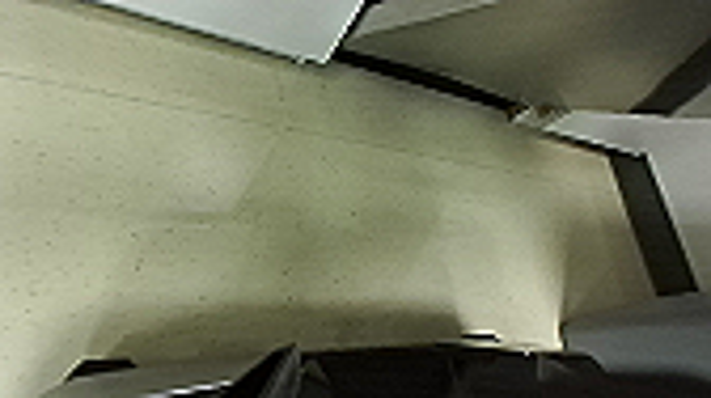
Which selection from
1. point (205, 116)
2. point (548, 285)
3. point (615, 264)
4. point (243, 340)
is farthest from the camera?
point (615, 264)

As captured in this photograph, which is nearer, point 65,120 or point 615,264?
point 65,120

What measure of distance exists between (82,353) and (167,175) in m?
0.282

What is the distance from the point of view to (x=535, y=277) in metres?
0.975

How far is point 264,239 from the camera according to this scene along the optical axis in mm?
678

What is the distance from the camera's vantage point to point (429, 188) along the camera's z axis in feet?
2.972

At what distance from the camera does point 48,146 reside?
58.0 centimetres

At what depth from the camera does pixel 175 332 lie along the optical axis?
0.565 metres

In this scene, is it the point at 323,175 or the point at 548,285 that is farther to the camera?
the point at 548,285

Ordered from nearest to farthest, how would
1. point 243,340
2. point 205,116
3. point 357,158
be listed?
point 243,340 < point 205,116 < point 357,158

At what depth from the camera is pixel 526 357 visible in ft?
1.595

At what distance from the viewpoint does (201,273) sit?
611 mm

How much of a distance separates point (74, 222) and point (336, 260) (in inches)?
16.46

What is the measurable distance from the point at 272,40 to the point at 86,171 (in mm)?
418

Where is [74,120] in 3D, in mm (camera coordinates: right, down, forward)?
(-443, -123, 606)

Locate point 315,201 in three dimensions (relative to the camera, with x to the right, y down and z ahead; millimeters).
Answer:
(-78, 5, 751)

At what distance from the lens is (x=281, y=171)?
0.738 m

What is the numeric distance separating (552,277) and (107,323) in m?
0.981

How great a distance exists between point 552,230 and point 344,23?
78.8 cm

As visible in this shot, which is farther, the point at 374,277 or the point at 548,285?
the point at 548,285

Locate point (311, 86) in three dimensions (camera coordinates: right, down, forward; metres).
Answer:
(-0.096, -0.244, 0.836)

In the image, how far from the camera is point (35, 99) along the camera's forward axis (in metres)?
0.592

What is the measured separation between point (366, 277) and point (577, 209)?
0.793m
